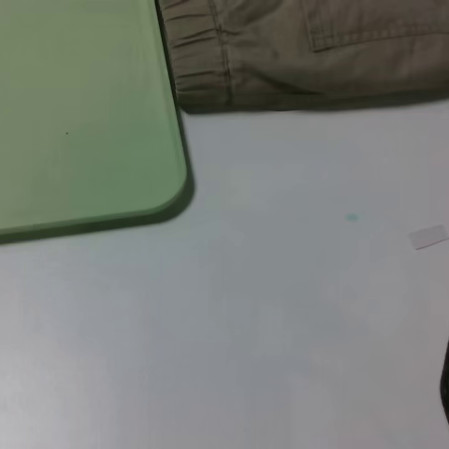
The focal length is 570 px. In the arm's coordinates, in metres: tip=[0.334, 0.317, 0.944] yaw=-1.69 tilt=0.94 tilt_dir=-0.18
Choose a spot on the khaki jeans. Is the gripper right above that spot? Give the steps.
Khaki jeans: pixel (242, 53)
Where the gripper would land: below the image
Error right in the image ≈ 0.053 m
Error up in the image ≈ 0.311 m
Image right, in the arm's axes = (cos(yaw), sin(yaw)) = (cos(-1.69), sin(-1.69)) = (-0.119, -0.993)
Image up, in the arm's axes = (-sin(yaw), cos(yaw)) = (0.993, -0.119)
Move = error right · image right + error up · image up = 0.053 · (-0.119, -0.993) + 0.311 · (0.993, -0.119) = (0.303, -0.090) m
Target = tip + move = (0.334, 0.317) + (0.303, -0.090) = (0.637, 0.227) m
Length of the move = √(0.303² + (-0.090)²) = 0.316 m
Lined up (within 0.02 m)? 0.316 ≥ 0.02, so no
